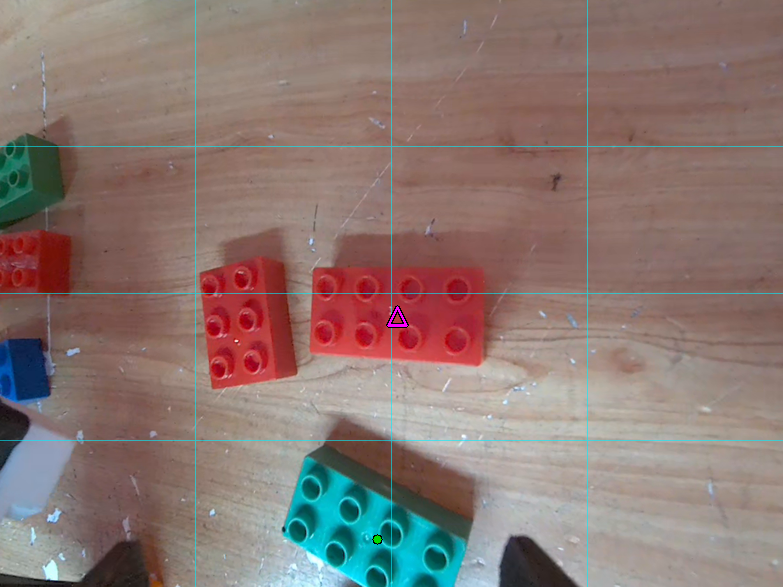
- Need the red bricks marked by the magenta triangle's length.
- Roughly 63 mm
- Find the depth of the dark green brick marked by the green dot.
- Roughly 169 mm
